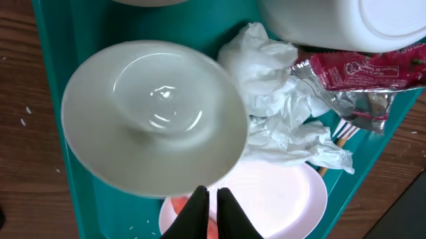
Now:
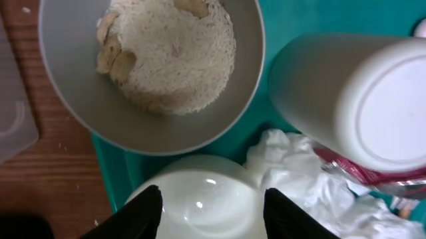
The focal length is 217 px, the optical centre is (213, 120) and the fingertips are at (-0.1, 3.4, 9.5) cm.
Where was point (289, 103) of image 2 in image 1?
out of view
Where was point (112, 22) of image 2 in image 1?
out of view
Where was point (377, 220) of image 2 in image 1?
[320, 145]
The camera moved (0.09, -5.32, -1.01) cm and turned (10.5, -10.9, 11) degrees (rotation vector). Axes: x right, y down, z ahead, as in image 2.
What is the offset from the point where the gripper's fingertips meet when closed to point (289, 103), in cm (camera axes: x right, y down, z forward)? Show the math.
Same point in image 1: out of view, so can't triangulate
Depth by eye ~ 14.4 cm
Right of the camera = (x - centre x) * depth / focal length = (289 - 213) * 14.4 / 217 = 5.0 cm
Down from the camera = (y - centre y) * depth / focal length = (103 - 120) * 14.4 / 217 = -1.1 cm
From the fingertips = (right, down, depth) - fingertips = (5.0, -1.1, 14.4) - (-0.1, 3.4, 9.5) = (5.1, -4.5, 4.9) cm
Between the fingers? no
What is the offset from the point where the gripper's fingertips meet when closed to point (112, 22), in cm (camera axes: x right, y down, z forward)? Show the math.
Same point in image 1: out of view, so can't triangulate
Depth by eye ~ 14.4 cm
Right of the camera = (x - centre x) * depth / focal length = (112 - 213) * 14.4 / 217 = -6.7 cm
Down from the camera = (y - centre y) * depth / focal length = (22 - 120) * 14.4 / 217 = -6.5 cm
From the fingertips = (right, down, depth) - fingertips = (-6.7, -6.5, 14.4) - (-0.1, 3.4, 9.5) = (-6.6, -9.9, 4.9) cm
Between the fingers? no
